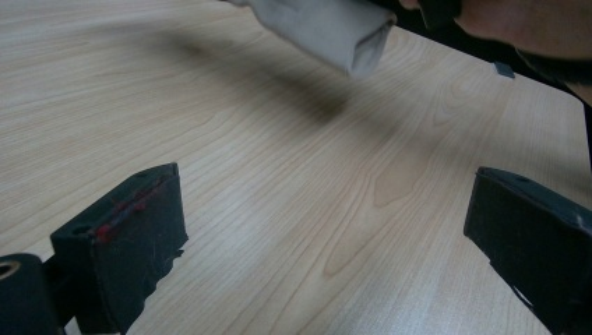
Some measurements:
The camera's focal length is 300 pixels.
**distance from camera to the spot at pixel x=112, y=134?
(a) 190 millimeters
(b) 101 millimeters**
(a) 190 millimeters

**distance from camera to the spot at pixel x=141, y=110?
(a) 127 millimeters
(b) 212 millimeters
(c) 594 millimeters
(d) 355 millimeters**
(b) 212 millimeters

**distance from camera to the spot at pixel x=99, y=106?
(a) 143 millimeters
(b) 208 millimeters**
(b) 208 millimeters

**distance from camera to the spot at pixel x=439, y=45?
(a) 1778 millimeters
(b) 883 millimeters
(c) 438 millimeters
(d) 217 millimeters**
(c) 438 millimeters

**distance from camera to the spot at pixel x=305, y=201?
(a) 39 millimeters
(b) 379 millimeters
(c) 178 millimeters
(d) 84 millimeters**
(c) 178 millimeters

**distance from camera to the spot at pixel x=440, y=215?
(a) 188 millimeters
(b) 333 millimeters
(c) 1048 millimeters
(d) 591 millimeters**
(a) 188 millimeters

